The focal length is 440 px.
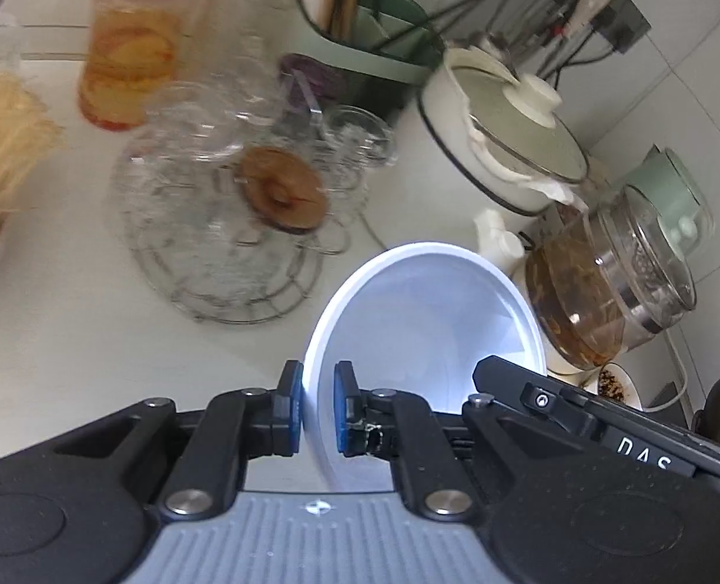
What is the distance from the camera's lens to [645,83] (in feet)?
2.324

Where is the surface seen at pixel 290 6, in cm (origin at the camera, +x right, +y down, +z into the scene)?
(-5.6, -25.1, 32.4)

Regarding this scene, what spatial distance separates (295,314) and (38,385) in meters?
0.207

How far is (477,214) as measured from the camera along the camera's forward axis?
365 millimetres

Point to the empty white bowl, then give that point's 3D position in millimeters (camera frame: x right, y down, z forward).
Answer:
(427, 323), at (30, 14, 196)

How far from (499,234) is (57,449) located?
330 millimetres

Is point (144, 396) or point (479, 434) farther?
point (144, 396)

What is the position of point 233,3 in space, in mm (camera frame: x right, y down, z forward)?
(-105, -250, 308)

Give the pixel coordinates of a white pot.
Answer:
(504, 147)

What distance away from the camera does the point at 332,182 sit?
0.311 metres

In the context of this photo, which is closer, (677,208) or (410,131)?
(410,131)

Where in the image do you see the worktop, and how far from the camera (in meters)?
(27, 347), 0.230 meters

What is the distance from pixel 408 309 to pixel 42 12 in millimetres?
432

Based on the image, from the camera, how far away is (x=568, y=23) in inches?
14.99

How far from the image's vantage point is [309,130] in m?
0.284

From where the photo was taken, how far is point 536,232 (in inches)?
21.56

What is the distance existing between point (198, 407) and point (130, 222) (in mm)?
155

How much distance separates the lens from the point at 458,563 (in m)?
0.049

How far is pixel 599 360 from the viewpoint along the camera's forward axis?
0.419 metres

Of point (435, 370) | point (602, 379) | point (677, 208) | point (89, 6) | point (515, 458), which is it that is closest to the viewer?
point (515, 458)
